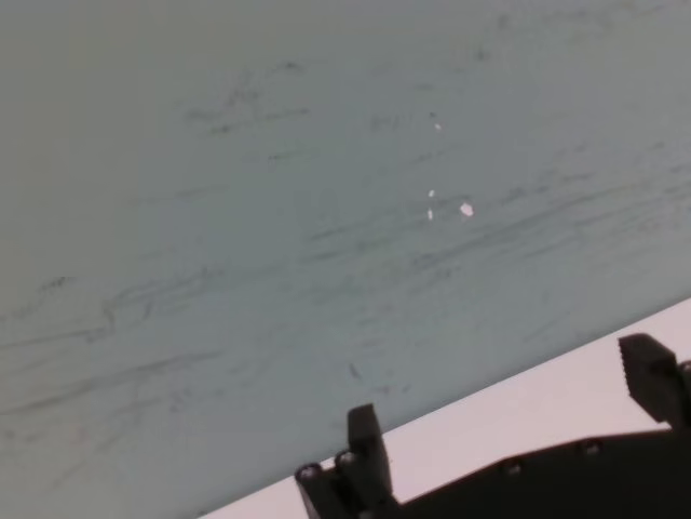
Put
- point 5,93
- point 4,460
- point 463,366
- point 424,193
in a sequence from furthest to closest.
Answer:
point 463,366 > point 424,193 > point 4,460 > point 5,93

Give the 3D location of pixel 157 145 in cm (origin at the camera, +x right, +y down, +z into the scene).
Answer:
(-11.0, -7.0, 36.3)

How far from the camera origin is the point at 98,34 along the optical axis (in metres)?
0.345

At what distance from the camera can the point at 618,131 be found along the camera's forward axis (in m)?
0.459

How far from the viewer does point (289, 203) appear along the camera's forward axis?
392 mm

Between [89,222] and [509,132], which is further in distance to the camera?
[509,132]

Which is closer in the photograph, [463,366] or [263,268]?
[263,268]

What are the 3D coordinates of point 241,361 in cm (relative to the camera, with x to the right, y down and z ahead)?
(-6.9, 5.5, 39.7)

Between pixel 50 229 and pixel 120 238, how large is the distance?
3.5cm

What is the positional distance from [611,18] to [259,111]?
250mm

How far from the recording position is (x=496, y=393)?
439mm

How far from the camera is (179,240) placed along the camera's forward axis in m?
0.375

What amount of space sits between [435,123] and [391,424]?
7.85 inches

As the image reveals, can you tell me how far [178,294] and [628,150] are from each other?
325mm

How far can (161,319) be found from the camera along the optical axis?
378 millimetres

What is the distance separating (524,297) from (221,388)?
215mm

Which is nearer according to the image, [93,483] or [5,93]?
[5,93]

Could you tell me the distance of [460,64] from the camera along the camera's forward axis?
413mm

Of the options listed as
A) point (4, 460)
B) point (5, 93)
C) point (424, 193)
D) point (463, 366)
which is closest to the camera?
point (5, 93)

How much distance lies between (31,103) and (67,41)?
0.121ft

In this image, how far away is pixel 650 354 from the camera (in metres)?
0.191

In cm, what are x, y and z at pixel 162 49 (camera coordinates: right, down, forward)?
(-10.4, -12.1, 35.7)

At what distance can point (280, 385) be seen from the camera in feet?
1.335
